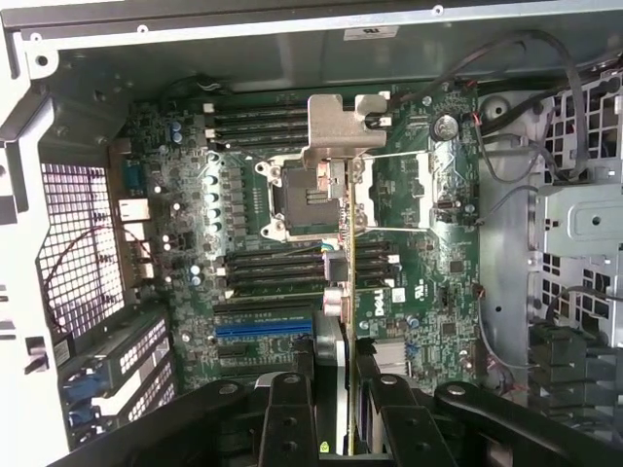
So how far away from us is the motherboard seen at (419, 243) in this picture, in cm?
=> I'd estimate 34.3 centimetres.
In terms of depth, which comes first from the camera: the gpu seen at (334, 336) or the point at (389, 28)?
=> The nearer one is the gpu seen at (334, 336).
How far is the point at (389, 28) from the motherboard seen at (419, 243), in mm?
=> I get 187 millimetres.
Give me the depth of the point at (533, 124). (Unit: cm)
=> Roughly 35.0 centimetres from the viewpoint.
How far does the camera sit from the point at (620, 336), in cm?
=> The camera is 27.7 centimetres from the point at (620, 336).
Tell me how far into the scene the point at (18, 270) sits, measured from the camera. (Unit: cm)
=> 19.1 centimetres, roughly.
